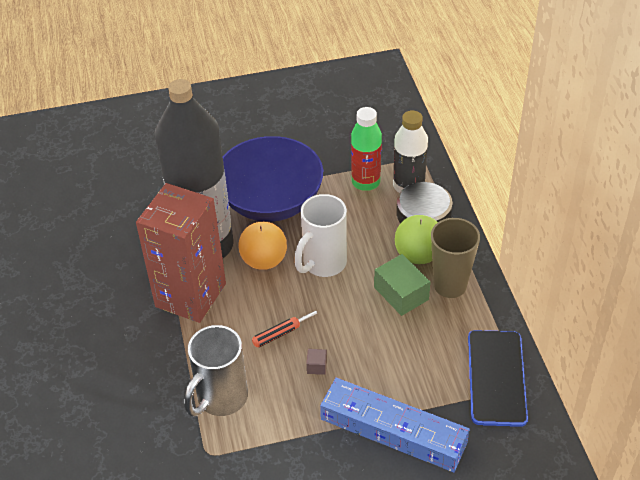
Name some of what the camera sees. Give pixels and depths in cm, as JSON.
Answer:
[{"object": "cube", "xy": [316, 361], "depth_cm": 144.4}, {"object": "bowl", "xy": [271, 177], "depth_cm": 170.9}]

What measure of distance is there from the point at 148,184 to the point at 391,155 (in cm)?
40.0

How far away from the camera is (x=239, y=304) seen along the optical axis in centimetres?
154.6

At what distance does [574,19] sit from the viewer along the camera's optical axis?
180.6 cm

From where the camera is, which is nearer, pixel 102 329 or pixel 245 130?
pixel 102 329

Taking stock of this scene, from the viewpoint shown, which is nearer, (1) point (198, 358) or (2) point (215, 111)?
(1) point (198, 358)

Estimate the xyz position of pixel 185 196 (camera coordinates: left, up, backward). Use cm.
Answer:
(18.2, 5.9, -143.8)

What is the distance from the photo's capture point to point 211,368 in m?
1.339

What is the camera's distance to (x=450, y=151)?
3.012m

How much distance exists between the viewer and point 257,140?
1.692 metres

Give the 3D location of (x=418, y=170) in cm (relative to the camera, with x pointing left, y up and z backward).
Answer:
(-15.3, 10.8, -164.6)

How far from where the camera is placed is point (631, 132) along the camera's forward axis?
1675 mm

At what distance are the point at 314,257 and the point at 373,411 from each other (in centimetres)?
27.3

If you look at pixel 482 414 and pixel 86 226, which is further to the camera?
pixel 86 226

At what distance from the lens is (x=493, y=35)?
132.24 inches

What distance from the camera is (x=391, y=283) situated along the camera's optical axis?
1510 millimetres

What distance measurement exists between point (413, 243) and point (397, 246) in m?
0.032

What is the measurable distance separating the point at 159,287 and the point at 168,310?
50 millimetres
